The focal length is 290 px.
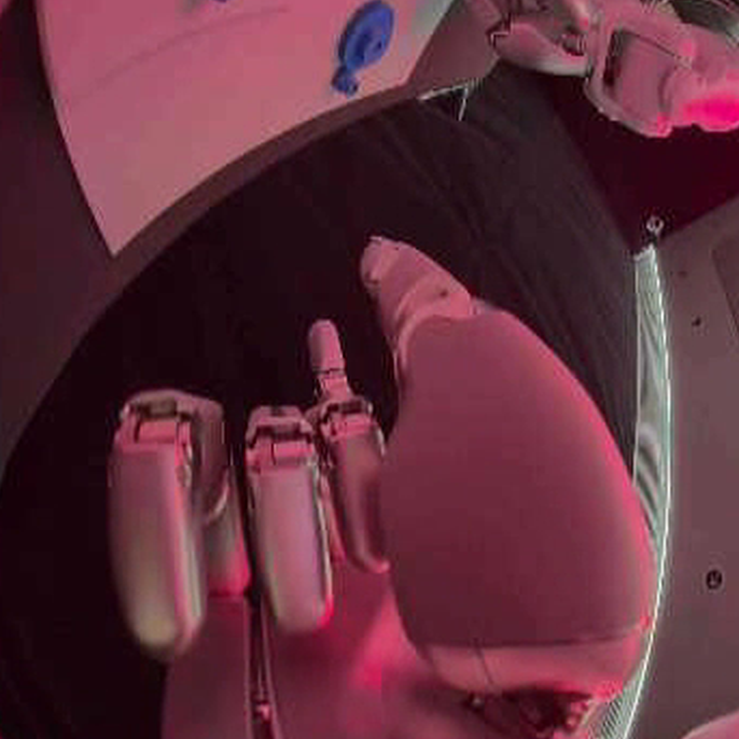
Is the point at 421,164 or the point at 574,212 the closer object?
the point at 421,164

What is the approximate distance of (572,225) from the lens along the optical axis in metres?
1.321

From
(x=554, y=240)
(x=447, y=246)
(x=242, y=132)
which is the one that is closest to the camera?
(x=242, y=132)

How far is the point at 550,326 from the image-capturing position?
103.7cm

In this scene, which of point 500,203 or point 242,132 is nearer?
point 242,132

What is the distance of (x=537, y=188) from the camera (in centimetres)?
122.0

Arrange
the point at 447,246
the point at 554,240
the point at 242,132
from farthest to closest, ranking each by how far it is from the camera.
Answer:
the point at 554,240
the point at 447,246
the point at 242,132

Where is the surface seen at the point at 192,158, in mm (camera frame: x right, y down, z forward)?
(-134, -124, 175)

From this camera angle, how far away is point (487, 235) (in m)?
0.965

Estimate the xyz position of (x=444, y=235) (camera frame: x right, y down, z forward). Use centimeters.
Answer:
(23.2, -34.1, 86.2)

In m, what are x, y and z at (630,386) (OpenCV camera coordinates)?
(1.570, 0.075, 1.303)

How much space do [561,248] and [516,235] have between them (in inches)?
15.48

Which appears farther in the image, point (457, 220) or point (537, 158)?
point (537, 158)

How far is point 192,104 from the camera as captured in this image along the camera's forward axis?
0.138 meters

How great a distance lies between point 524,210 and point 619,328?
0.976 m

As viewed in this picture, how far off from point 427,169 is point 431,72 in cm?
56.0

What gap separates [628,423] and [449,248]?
4.522ft

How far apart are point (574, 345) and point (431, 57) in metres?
1.170

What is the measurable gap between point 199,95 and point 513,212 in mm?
1244

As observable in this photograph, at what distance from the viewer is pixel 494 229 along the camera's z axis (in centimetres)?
98.9

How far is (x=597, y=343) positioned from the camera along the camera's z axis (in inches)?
47.39

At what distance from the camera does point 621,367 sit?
1293mm

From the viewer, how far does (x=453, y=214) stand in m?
0.901
